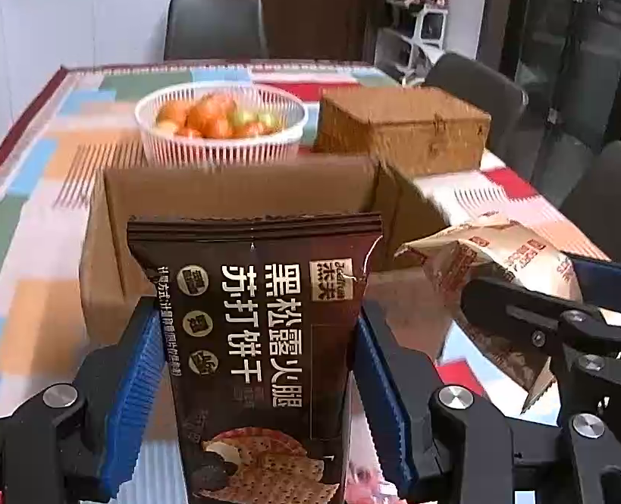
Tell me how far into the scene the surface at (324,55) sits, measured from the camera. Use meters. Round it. 2.49 m.
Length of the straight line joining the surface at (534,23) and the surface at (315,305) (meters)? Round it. 2.06 m.
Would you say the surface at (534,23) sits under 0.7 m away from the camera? Nope.
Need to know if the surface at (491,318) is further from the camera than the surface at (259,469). Yep.
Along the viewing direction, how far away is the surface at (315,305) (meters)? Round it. 0.11 m.
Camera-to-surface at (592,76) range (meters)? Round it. 1.41 m.
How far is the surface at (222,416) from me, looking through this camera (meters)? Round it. 0.12 m.
